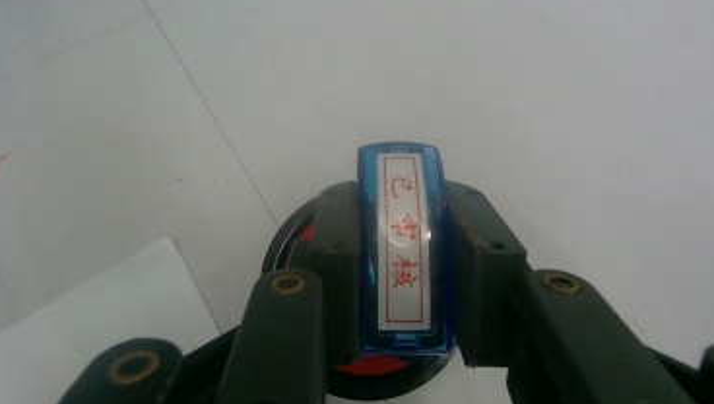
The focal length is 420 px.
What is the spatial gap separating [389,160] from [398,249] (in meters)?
0.021

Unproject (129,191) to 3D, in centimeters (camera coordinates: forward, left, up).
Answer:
(16.1, 8.7, 0.4)

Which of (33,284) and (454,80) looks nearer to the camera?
(33,284)

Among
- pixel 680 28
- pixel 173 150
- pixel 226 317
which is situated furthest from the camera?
pixel 680 28

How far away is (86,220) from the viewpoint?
15.7 centimetres

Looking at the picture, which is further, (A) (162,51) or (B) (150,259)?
(A) (162,51)

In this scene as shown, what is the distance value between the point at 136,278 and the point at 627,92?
0.694 ft

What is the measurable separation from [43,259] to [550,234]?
18.5 centimetres

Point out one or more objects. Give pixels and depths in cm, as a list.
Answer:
- blue stamp (402, 253): 8.8 cm

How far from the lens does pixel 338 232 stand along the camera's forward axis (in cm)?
8.3

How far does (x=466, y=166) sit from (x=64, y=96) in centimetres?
16.8

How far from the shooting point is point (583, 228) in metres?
0.159

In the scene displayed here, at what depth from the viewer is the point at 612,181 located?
166 millimetres

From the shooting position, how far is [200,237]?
0.509 feet

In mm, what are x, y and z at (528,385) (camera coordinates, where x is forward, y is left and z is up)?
(70, -28, -30)

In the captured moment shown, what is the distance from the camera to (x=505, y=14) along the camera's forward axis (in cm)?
19.4

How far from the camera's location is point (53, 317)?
0.145 m

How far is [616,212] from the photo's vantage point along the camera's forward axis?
161 millimetres
